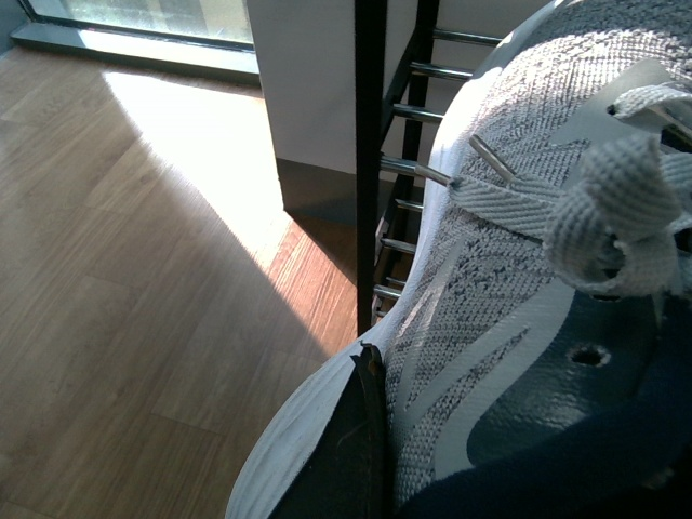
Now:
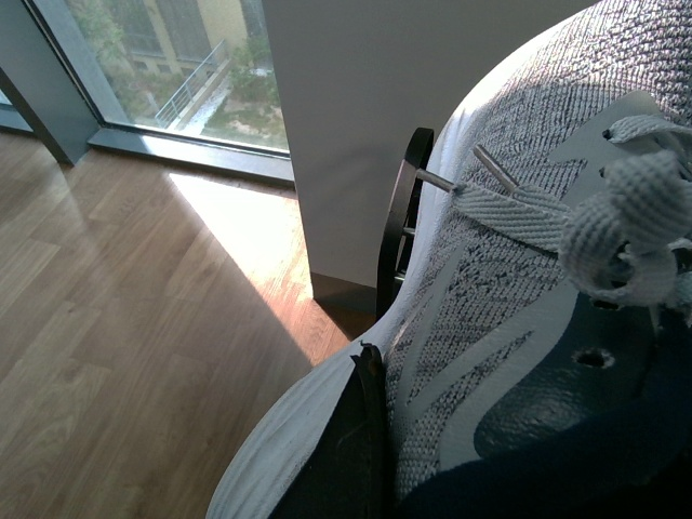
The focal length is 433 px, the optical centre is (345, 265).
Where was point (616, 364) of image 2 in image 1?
on the gripper
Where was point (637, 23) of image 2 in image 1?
out of view
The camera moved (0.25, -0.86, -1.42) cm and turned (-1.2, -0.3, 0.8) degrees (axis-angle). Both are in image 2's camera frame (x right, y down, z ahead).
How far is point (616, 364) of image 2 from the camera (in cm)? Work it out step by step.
Same point in image 1: it moves with the camera, so can't triangulate
Depth ≈ 6.8 cm
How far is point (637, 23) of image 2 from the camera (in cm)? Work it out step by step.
Same point in image 1: out of view, so can't triangulate
Depth ≈ 12.0 cm
